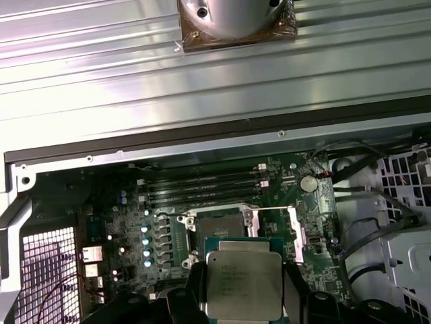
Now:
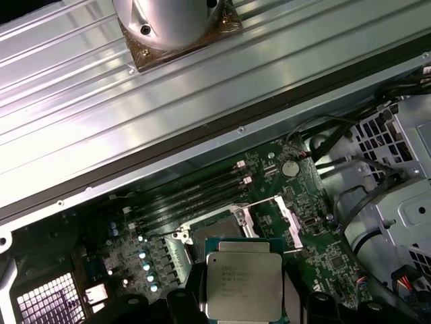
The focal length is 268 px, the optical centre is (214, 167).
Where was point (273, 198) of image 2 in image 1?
[286, 207]
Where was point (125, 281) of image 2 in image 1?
[122, 249]
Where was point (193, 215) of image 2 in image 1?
[202, 204]
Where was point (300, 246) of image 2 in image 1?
[301, 260]
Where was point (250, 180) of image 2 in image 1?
[266, 185]
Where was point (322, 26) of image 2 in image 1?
[375, 52]
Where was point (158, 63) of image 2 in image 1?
[205, 48]
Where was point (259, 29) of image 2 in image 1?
[312, 40]
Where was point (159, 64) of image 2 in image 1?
[205, 49]
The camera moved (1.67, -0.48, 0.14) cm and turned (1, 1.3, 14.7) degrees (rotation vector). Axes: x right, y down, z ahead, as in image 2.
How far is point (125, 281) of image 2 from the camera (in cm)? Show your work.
Same point in image 1: (122, 249)
Lens distortion: small
With the camera's turn undone = (122, 249) rotated by (-1, -1.3, -14.7) degrees = (139, 276)
Disparity in x = 139 - 125 = 14 px
Pixels from centre = 139 - 214 = -75 px
Depth = (focal length * move right - pixels from centre * move ahead) / disparity = (268 * 1.67 - (-75) * 0.14) / 14 = (447.56 - (-10.5)) / 14 = 458.06 / 14 = 32.7 cm
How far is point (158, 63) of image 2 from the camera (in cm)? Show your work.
Same point in image 1: (205, 48)
Lens distortion: small
With the camera's turn undone = (205, 48) rotated by (-1, -1.3, -14.7) degrees = (170, 60)
Disparity in x = 170 - 158 = 12 px
Pixels from centre = 170 - 214 = -44 px
Depth = (focal length * move right - pixels from centre * move ahead) / disparity = (268 * 1.67 - (-44) * 0.14) / 12 = (447.56 - (-6.16)) / 12 = 453.72 / 12 = 37.8 cm
